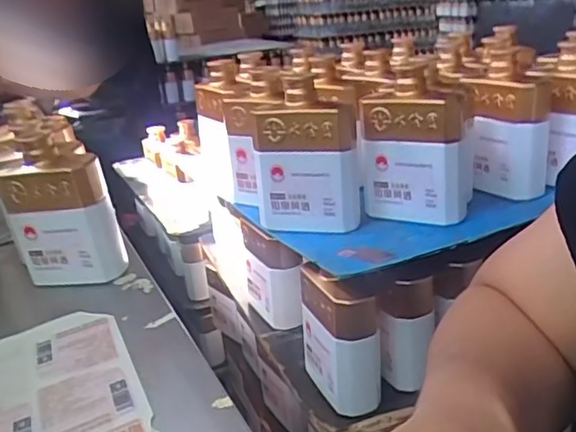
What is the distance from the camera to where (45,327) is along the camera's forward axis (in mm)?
563

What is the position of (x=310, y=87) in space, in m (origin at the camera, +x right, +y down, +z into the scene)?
(0.023, -0.131, 0.583)

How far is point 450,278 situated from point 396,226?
0.08m

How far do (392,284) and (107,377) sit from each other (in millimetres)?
293

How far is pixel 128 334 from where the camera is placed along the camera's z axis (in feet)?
1.76

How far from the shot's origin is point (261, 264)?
29.91 inches

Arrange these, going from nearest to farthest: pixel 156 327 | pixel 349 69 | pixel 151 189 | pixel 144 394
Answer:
pixel 144 394
pixel 156 327
pixel 349 69
pixel 151 189

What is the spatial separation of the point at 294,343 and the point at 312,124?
30.9 centimetres

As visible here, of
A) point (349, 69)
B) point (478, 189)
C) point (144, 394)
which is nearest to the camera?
point (144, 394)

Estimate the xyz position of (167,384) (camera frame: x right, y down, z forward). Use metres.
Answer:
(-0.097, 0.137, 0.464)

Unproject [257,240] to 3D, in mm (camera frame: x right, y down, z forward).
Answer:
(-39, 32, 745)

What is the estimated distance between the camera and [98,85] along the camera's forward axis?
76.12 inches

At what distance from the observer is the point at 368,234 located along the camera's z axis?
2.000 feet

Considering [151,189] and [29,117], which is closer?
[29,117]

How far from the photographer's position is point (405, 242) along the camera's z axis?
22.85 inches

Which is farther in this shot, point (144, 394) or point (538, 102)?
point (538, 102)

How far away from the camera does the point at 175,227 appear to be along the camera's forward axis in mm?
1279

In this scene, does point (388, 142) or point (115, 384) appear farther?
point (388, 142)

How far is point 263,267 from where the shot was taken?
0.76m

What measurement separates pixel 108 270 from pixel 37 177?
12.6 cm

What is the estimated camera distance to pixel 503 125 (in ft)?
2.15

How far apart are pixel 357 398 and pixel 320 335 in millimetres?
75

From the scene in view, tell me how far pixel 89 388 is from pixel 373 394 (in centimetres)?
28.7
